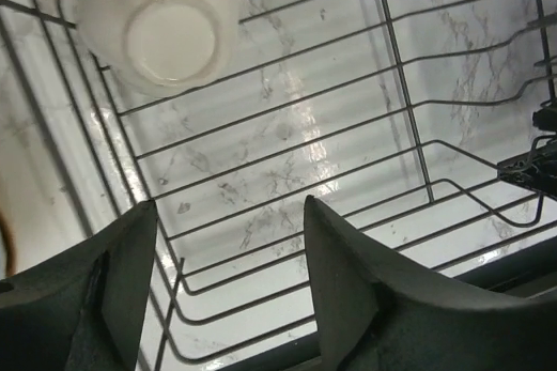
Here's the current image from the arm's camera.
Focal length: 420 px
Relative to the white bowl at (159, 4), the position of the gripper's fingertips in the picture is lower.
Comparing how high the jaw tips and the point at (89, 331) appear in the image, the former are higher.
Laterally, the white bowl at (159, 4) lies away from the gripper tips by 3 cm left.
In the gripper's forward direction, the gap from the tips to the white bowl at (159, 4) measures 11 cm.
